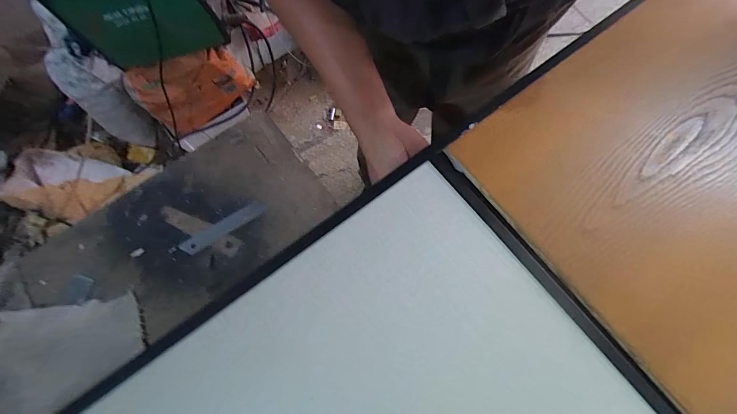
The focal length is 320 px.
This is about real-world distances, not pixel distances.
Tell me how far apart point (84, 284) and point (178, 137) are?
912mm

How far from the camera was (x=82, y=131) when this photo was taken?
1.38 metres

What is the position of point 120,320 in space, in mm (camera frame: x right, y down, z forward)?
(-262, 120, 342)

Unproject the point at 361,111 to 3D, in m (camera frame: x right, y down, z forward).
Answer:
(-0.009, -0.114, 0.383)

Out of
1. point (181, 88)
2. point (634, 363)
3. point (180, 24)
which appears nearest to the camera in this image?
point (634, 363)

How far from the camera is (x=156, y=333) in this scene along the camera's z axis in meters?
0.33

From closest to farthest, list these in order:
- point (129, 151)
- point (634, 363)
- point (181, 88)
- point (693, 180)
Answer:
point (634, 363) < point (693, 180) < point (181, 88) < point (129, 151)

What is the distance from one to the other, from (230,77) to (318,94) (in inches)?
15.76

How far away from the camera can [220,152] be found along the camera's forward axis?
1.279 feet

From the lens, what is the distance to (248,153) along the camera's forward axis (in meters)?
0.40

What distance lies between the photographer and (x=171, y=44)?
0.97 metres

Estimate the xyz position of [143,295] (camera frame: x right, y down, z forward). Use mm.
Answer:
(-239, 94, 344)

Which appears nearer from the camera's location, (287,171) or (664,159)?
(664,159)

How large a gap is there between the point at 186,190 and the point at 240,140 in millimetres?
86

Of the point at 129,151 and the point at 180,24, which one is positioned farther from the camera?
the point at 129,151

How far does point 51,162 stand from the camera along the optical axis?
1022 mm

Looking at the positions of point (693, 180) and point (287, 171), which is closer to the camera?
point (693, 180)

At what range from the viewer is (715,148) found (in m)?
0.27

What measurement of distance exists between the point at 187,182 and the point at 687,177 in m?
0.48

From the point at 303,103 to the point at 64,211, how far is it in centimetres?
92.8

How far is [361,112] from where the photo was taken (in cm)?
38.4

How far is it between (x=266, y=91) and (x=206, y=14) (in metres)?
0.43

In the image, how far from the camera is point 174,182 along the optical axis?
1.248 ft
